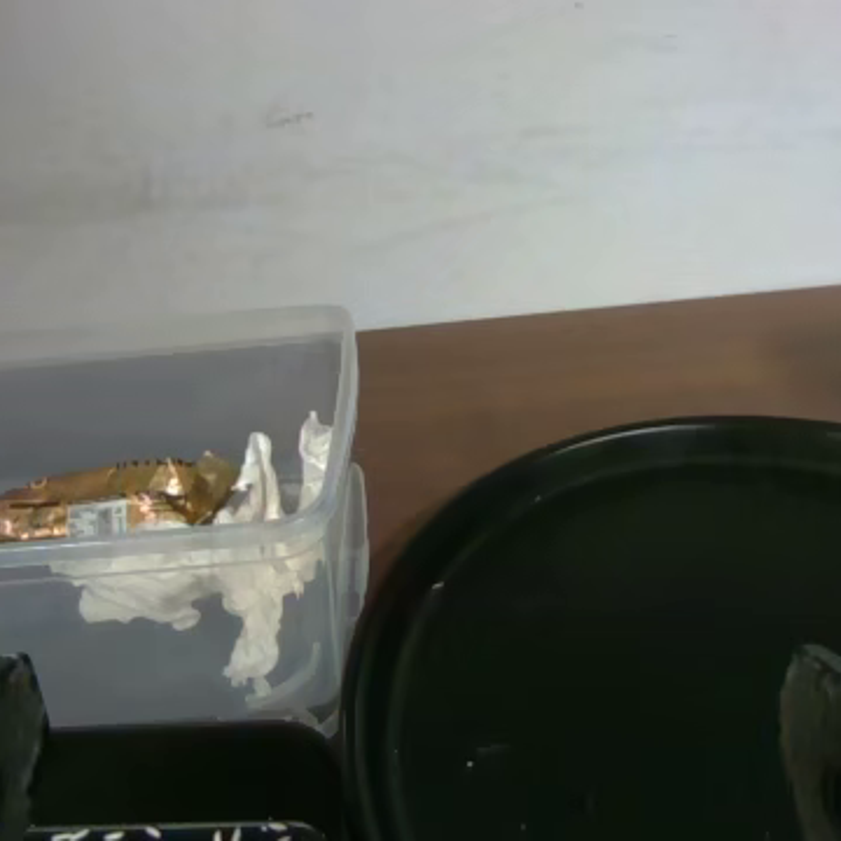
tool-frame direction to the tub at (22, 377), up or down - down
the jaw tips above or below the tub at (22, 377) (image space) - below
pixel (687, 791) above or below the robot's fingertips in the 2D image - below
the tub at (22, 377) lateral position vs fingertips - left: 21 centimeters
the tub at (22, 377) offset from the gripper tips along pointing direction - 30 centimeters
